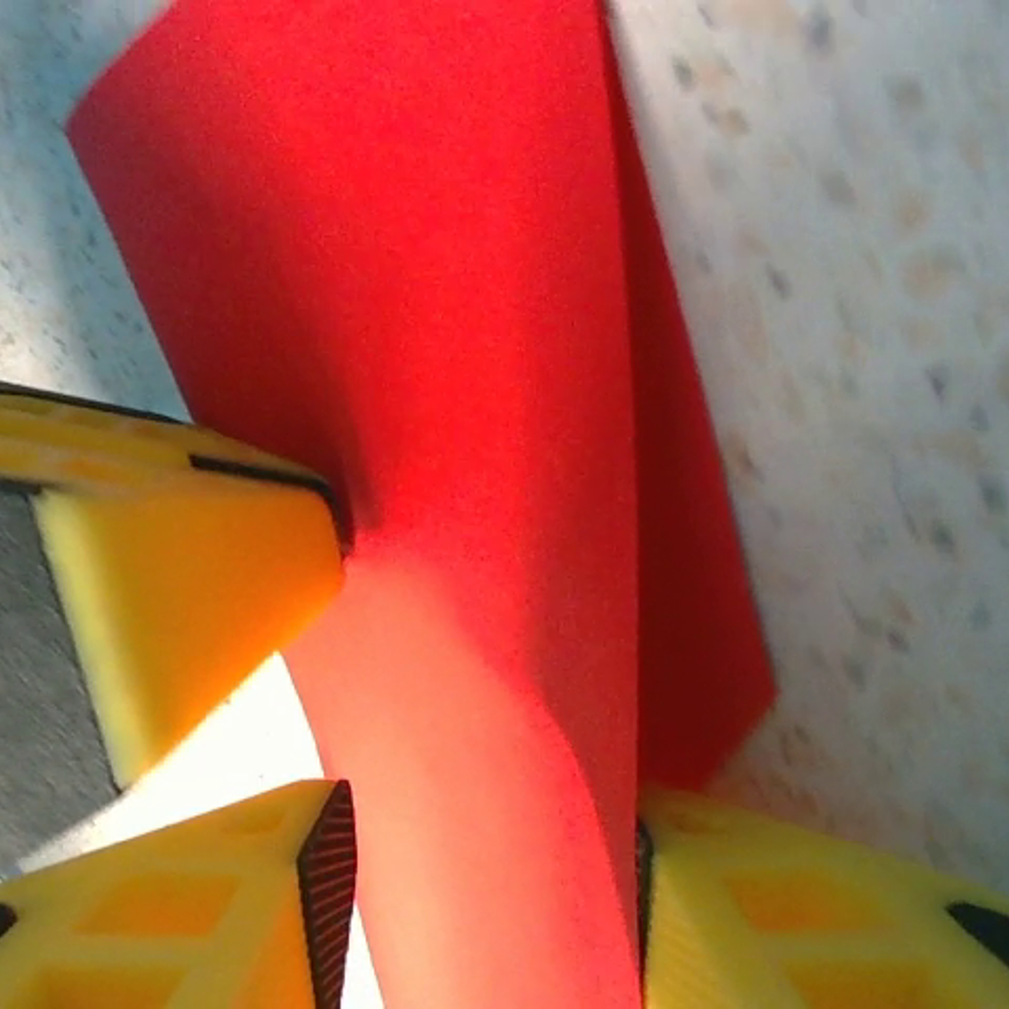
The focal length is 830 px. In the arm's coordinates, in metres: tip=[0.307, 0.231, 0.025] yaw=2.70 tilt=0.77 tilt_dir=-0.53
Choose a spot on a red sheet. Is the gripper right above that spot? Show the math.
Red sheet: at (381, 215)
Spot straight below the gripper: (559, 753)
Offset right in the image ~ -0.029 m
Offset up in the image ~ 0.064 m
Image right, in the arm's axes = (cos(yaw), sin(yaw)) = (cos(2.70), sin(2.70)) = (-0.904, 0.427)
Image up, in the arm's axes = (-sin(yaw), cos(yaw)) = (-0.427, -0.904)
Move = offset right * image right + offset up * image up = -0.029 * (-0.904, 0.427) + 0.064 * (-0.427, -0.904) = (-0.001, -0.070) m
New position = tip + move = (0.307, 0.231) + (-0.001, -0.070) = (0.306, 0.161) m
Length of the move = sqrt((-0.001)**2 + (-0.070)**2) = 0.070 m
Lined up (within 0.02 m)? 0.070 >= 0.02, so no
